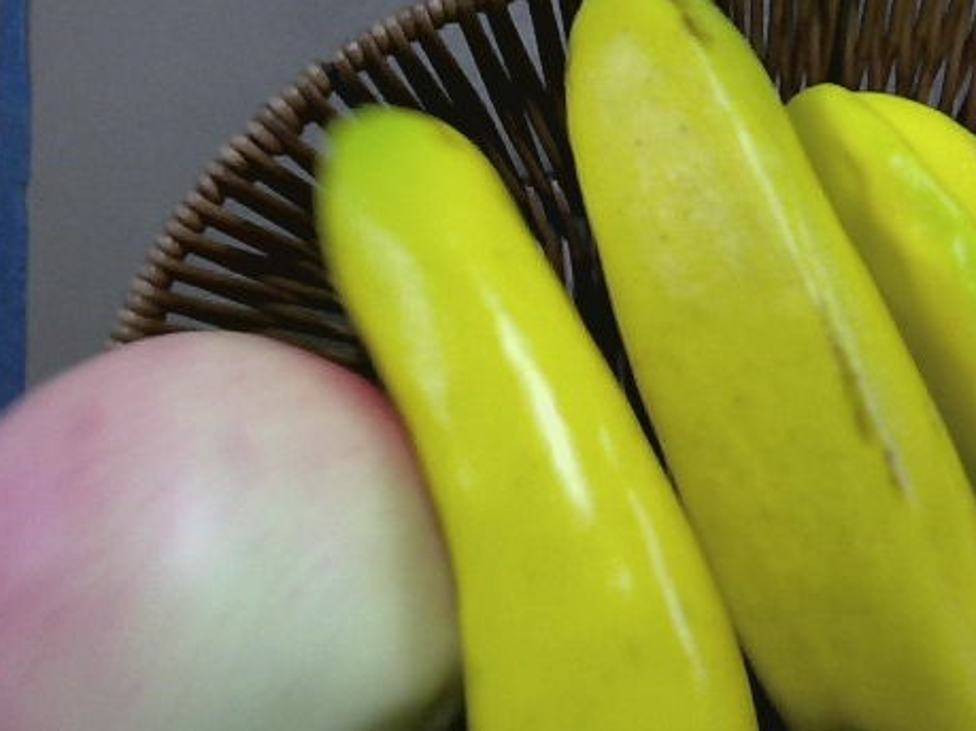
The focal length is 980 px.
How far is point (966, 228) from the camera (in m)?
0.14
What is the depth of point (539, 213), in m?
0.22
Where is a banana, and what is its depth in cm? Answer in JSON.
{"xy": [815, 466], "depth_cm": 11.6}
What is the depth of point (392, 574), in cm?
12.7
